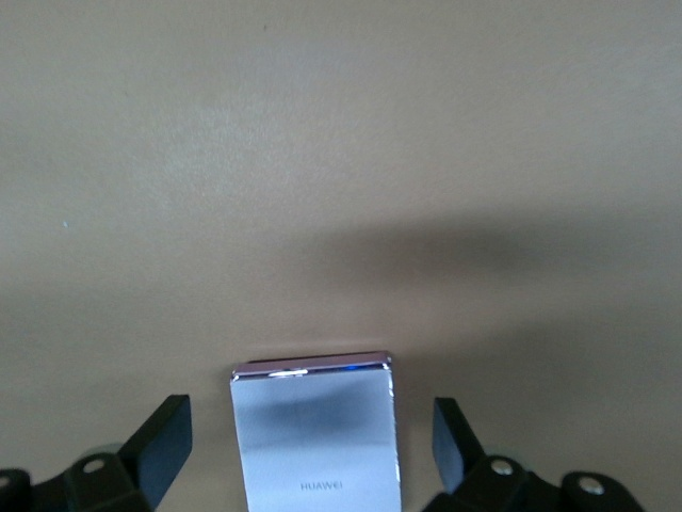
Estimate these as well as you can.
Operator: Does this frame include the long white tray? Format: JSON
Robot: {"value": false}
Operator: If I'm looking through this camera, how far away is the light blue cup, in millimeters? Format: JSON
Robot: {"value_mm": null}
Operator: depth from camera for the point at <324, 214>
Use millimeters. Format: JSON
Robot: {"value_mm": 189}
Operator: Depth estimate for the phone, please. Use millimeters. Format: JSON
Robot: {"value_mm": 189}
